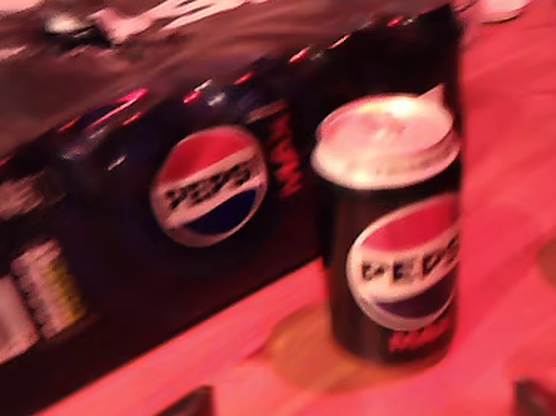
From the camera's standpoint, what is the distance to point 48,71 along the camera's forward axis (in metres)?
0.364

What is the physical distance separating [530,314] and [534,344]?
0.072 ft

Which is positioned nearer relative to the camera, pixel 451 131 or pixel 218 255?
pixel 451 131

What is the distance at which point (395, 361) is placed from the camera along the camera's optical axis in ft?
0.995

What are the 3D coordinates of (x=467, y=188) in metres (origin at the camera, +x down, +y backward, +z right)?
(-0.013, -0.445, 0.128)

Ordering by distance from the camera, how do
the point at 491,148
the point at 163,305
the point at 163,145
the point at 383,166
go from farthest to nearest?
the point at 491,148 → the point at 163,305 → the point at 163,145 → the point at 383,166

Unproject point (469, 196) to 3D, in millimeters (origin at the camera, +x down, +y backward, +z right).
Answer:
(-8, -438, 127)

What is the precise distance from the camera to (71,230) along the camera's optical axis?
0.999 ft

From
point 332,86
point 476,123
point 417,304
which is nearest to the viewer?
point 417,304

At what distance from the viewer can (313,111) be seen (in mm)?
363

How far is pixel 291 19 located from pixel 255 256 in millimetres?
141

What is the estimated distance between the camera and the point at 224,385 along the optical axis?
1.057 ft

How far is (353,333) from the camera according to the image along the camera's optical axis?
0.304 metres

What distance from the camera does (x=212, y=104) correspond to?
0.331m

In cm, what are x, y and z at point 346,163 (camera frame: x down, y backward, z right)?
(-1.8, -26.4, 2.7)

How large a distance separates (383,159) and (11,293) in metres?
0.168

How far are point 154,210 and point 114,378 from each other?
0.286ft

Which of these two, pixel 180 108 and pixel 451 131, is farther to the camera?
pixel 180 108

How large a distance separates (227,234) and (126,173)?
0.064 m

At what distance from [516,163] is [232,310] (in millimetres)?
234

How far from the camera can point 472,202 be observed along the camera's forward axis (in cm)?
43.0

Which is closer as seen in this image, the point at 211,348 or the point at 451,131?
the point at 451,131

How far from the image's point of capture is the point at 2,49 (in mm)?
410
